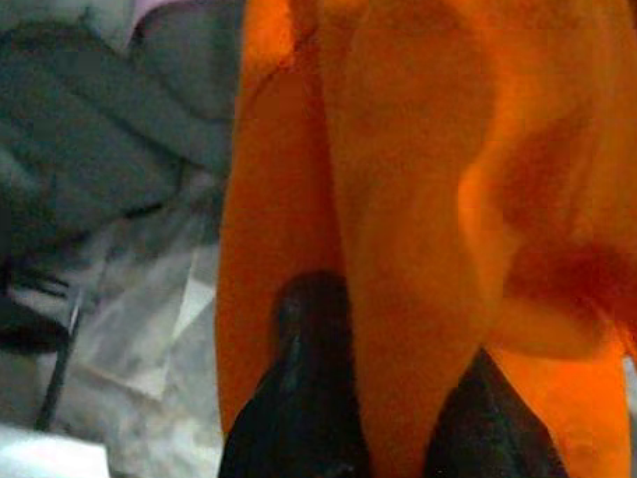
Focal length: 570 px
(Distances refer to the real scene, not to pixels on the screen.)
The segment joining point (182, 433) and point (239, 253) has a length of 97.8 centimetres.
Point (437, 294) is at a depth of 6.1 centimetres.
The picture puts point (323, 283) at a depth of 8.4 centimetres.
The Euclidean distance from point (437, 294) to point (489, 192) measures 1.7 centimetres.
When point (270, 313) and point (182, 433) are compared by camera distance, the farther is point (182, 433).
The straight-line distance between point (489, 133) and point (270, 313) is 4.8 centimetres.
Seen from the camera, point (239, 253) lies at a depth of 10.4 centimetres.
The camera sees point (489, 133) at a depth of 6.9 centimetres.
